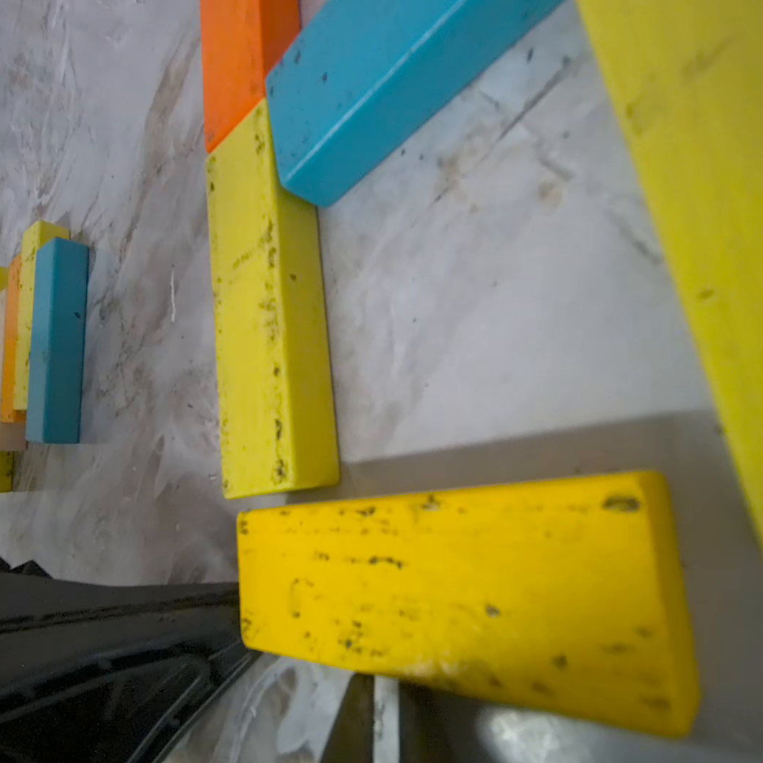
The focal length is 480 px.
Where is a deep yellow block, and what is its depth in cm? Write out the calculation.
Location: (280, 452)
Edge pixels: (257, 105), (281, 491)
Size in the image = √((281 - 257)² + (491 - 105)²) = 387 px
Actual size ≈ 8.8 cm
Depth = focal length · actual size / size in the image = 480 · 8.8 / 387 = 10.9 cm
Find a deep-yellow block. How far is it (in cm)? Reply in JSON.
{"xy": [41, 231], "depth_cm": 24.3}
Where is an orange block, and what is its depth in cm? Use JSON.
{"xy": [251, 24], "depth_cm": 12.3}
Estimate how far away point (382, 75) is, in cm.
9.1
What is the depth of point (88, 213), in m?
0.238
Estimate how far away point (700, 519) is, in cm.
6.8
